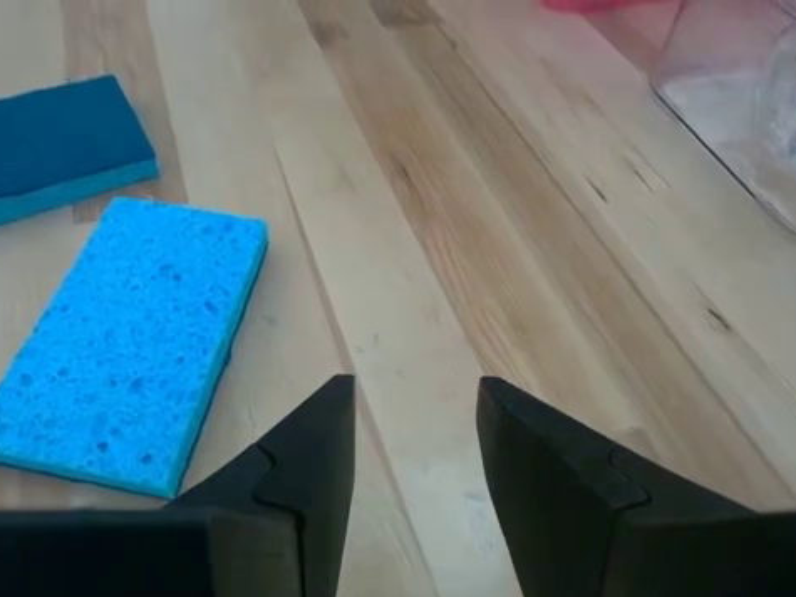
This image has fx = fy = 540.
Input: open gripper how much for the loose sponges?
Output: Best guess: 2.6 inches.
